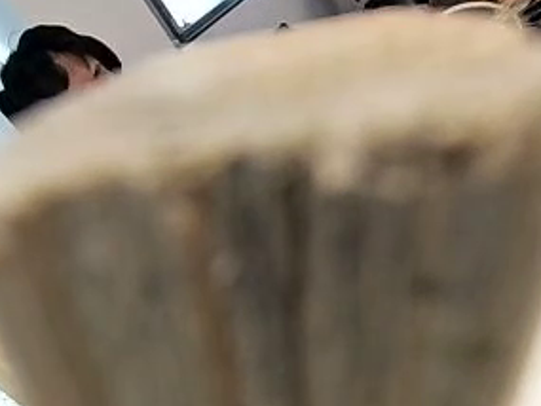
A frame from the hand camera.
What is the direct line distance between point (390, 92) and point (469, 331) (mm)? 22 millimetres
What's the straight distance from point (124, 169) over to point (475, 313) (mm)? 32 millimetres
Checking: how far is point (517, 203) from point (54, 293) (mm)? 39 millimetres
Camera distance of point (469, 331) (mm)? 48 millimetres
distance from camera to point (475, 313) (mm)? 48 millimetres
